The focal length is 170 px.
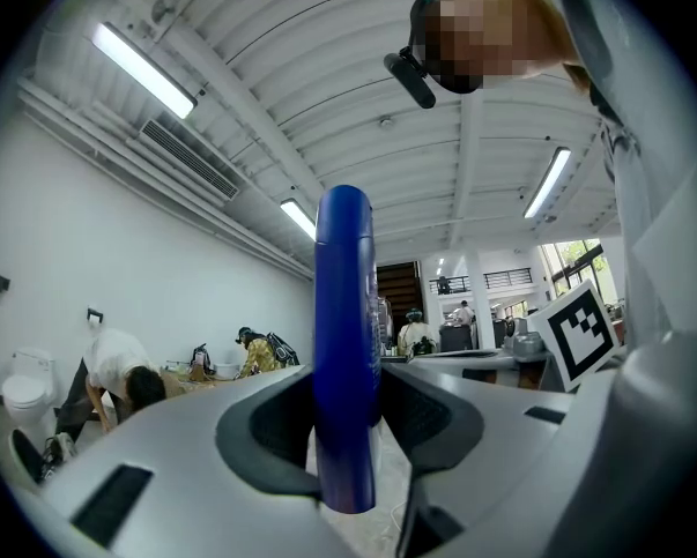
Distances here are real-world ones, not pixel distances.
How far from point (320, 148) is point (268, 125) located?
54.0cm

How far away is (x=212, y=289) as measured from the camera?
6.765ft

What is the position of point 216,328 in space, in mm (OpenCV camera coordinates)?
(-1838, 693, 2043)

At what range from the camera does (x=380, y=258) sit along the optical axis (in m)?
3.47

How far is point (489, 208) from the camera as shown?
6.954 feet

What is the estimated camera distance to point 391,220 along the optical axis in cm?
259.3

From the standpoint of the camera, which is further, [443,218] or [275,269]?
[275,269]

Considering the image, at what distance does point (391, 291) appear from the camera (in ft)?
14.18

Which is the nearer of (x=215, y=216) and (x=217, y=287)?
(x=215, y=216)

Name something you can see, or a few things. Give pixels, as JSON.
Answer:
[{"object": "bottle", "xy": [345, 366]}]

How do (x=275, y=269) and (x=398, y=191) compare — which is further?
(x=275, y=269)

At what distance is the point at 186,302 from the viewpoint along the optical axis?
1.71 metres

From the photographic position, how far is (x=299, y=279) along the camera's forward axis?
403.5 centimetres

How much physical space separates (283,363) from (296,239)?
2.10m

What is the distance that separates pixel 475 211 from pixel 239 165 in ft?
10.63

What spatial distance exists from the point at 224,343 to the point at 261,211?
6.585ft

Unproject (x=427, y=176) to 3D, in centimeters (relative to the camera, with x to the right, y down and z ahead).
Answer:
(91.7, -120.4, 176.7)

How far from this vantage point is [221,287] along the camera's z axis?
2203mm
